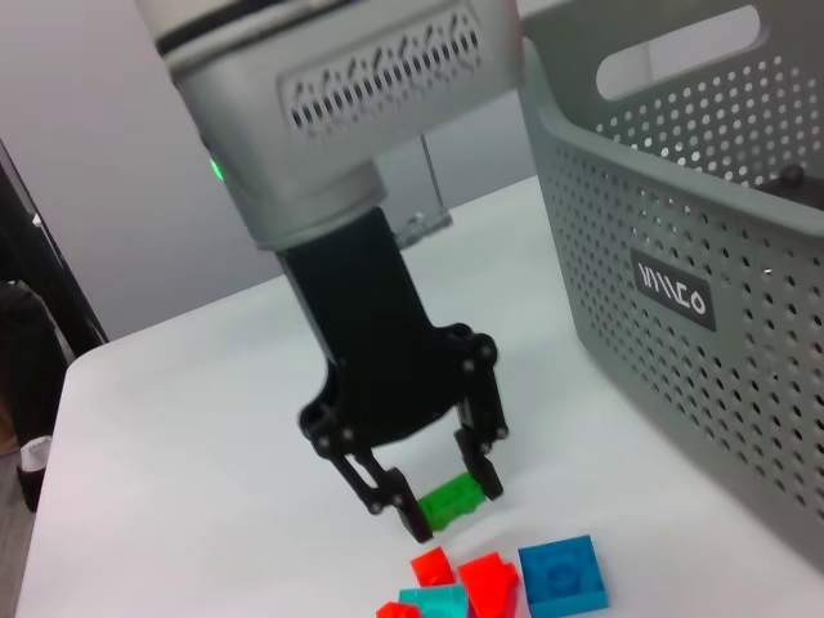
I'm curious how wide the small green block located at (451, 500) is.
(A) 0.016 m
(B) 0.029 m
(A) 0.016 m
